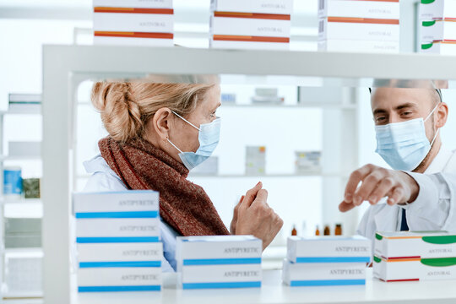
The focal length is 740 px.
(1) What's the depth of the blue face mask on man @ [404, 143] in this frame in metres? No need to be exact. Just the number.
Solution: 1.54
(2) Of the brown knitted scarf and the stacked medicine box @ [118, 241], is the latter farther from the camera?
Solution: no
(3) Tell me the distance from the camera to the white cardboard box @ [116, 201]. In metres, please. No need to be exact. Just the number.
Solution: 1.07
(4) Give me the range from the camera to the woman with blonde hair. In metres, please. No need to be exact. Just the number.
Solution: 1.54
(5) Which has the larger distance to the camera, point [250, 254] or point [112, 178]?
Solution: point [112, 178]
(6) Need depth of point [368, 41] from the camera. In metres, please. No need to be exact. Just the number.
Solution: 1.12
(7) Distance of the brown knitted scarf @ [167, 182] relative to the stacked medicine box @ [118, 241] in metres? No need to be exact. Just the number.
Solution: 0.45
